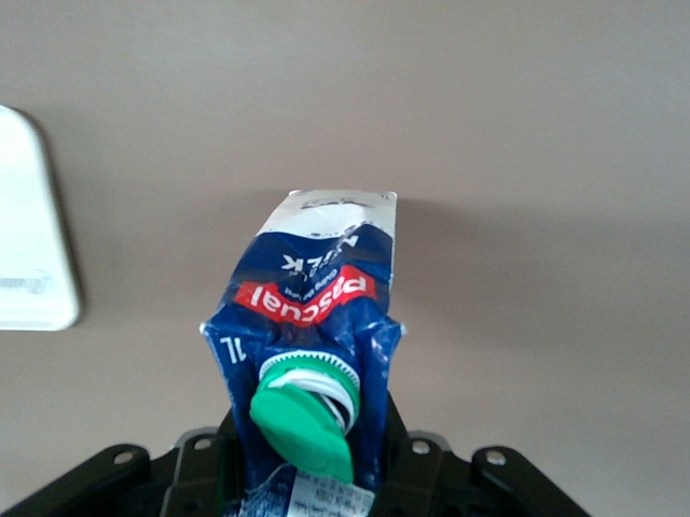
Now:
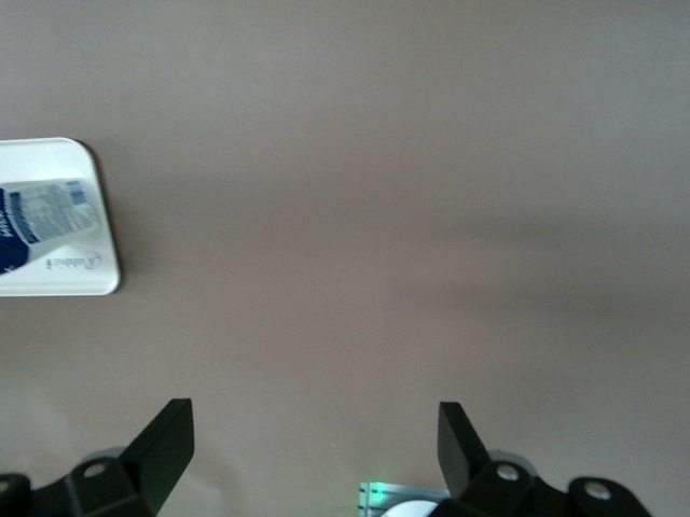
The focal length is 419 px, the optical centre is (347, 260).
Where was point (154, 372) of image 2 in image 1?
[128, 430]
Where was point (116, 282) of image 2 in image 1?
[75, 316]
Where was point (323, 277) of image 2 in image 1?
hidden
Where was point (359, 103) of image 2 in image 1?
[441, 64]
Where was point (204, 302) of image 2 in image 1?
[198, 342]
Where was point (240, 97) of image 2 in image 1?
[261, 48]
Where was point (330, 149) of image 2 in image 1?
[392, 131]
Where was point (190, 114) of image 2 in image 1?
[183, 73]
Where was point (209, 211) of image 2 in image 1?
[209, 218]
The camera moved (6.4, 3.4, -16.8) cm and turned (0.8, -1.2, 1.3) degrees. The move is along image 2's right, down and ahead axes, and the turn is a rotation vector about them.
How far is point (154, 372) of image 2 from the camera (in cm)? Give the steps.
Same point in image 1: (128, 430)
Lens distortion: small
With the camera's turn undone = (128, 430) rotated by (-0.8, 1.2, -1.3) degrees = (142, 440)
Shift in y = 440 - 372 = 68 px
Pixels from centre = 440 - 260 = 180 px
Depth = (focal length * move down - pixels from centre * move ahead) / shift = (419 * 3.4 - 180 * (-16.8)) / 68 = (1424.6 - (-3024)) / 68 = 4448.6 / 68 = 65.4 cm
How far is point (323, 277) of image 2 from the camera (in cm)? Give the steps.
Same point in image 1: hidden, so can't triangulate
Estimated depth ~ 57.3 cm
